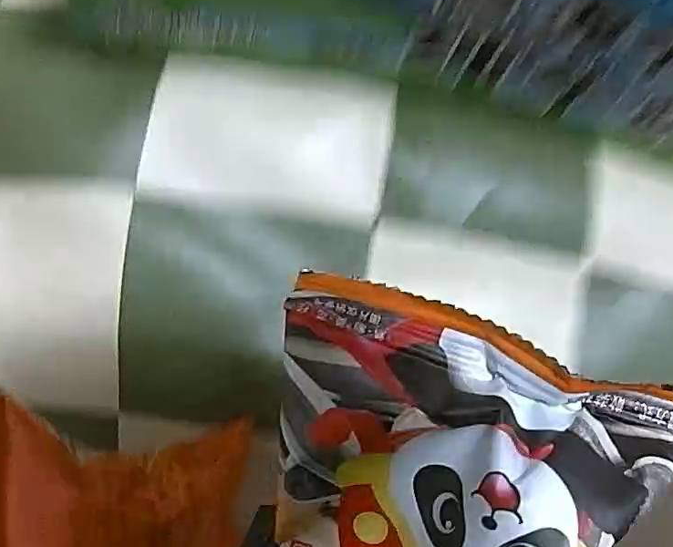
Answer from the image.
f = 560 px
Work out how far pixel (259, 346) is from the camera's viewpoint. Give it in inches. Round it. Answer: 7
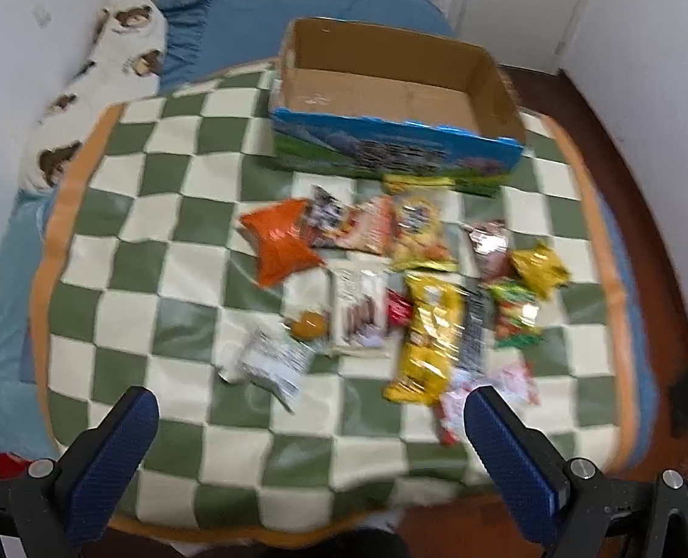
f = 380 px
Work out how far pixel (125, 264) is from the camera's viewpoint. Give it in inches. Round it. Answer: 16
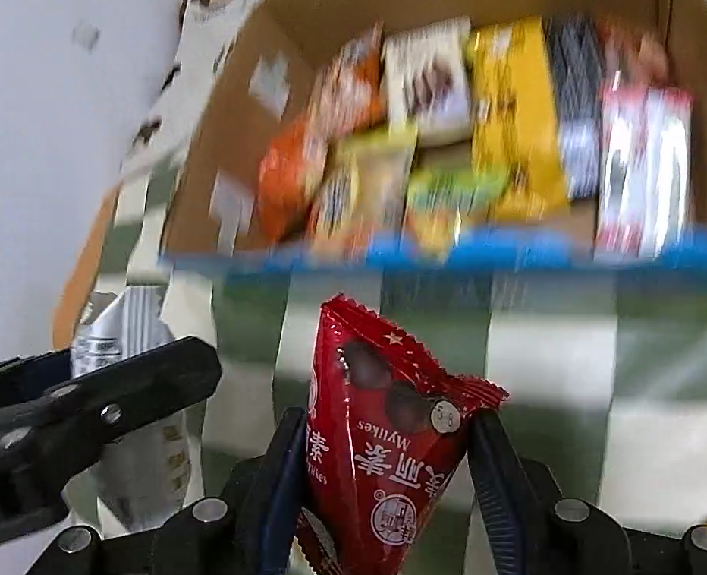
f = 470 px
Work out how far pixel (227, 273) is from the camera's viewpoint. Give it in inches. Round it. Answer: 12
